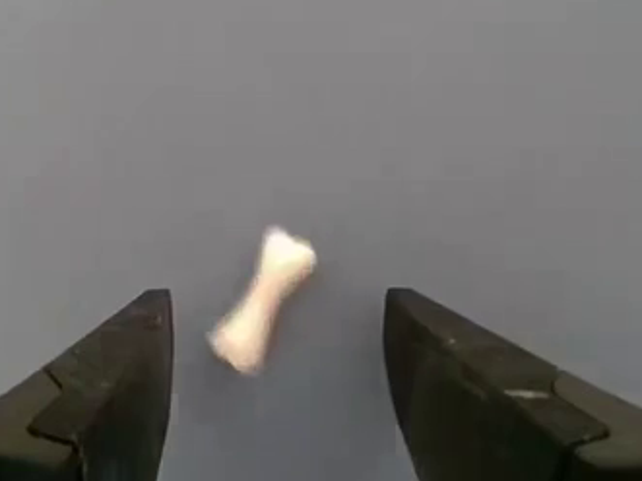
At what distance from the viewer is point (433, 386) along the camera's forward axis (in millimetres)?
93

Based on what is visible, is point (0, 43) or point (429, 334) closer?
point (429, 334)

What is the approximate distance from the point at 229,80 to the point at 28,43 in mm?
45

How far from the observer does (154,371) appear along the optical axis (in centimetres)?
8.4

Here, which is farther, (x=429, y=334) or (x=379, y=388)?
(x=379, y=388)

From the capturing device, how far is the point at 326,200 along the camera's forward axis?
0.407ft

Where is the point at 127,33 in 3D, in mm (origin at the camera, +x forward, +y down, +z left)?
(127, -44, 41)

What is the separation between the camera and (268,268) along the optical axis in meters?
0.12

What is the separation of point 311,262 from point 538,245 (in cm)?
4.2

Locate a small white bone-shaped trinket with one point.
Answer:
[264, 301]

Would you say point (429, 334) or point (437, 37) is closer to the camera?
point (429, 334)

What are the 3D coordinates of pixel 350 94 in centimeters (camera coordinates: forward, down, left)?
(12.7, -2.9, -0.5)

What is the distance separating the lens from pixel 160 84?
0.13m

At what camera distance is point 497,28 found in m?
0.13

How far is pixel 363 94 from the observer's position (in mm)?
127

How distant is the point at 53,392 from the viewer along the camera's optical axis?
0.07 meters

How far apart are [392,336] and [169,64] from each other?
2.73 inches

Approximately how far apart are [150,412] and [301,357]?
41mm
